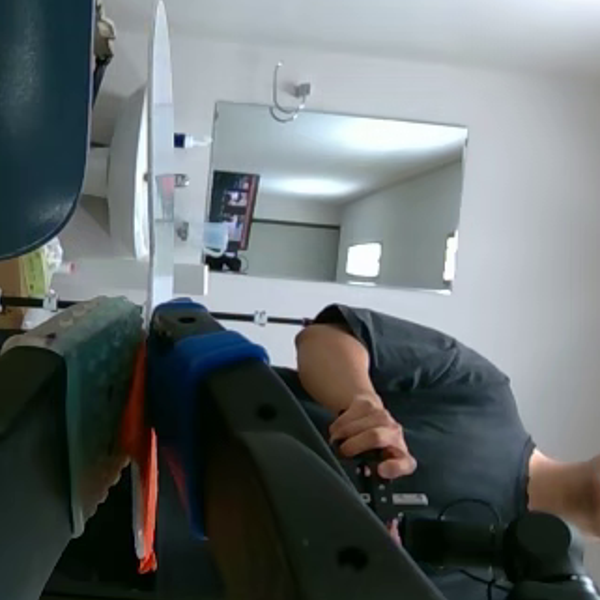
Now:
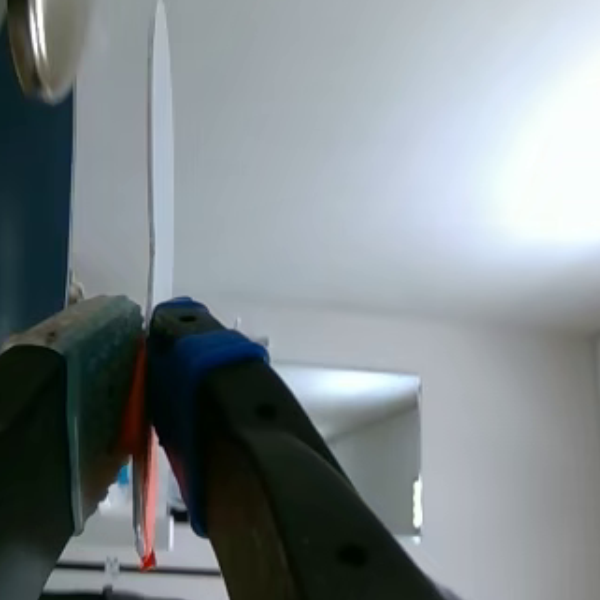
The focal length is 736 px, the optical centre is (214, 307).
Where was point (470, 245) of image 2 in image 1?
out of view
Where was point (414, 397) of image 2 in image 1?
[459, 150]
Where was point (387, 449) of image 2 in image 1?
[423, 203]
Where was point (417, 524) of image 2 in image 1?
[448, 277]
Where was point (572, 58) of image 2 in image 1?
out of view
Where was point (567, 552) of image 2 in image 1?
[593, 309]
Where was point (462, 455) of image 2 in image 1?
[501, 212]
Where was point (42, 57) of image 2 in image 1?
out of view
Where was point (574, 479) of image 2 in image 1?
out of view
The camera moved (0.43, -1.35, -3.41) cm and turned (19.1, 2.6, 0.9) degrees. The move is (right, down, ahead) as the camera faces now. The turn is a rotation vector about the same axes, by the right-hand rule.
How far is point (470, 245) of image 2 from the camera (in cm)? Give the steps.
In image 1: out of view, so can't triangulate
Estimated depth ~ 212.5 cm
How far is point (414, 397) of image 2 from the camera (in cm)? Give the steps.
In image 1: (459, 150)
Lens distortion: small
With the camera's turn undone = (459, 150) rotated by (-19.1, -2.6, -0.9) degrees = (418, 395)
Shift in x = 418 - 414 = 4 px, too small to triangulate
Estimated depth ~ 266.6 cm
